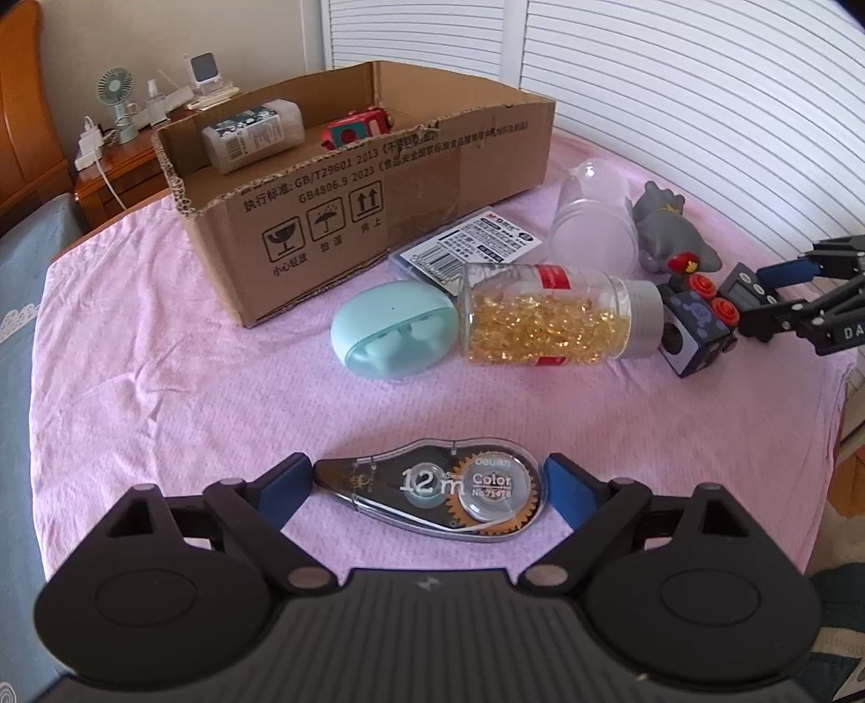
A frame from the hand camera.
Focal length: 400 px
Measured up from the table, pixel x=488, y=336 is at 0.03 meters.
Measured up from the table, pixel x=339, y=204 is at 0.05 meters.
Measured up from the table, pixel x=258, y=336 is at 0.00 meters.
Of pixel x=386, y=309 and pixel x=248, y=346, pixel x=386, y=309 is higher.
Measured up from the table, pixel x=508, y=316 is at 0.04 meters.
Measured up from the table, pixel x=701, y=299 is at 0.03 meters.
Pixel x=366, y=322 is 0.02 meters above the table.
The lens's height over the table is 0.15 meters.
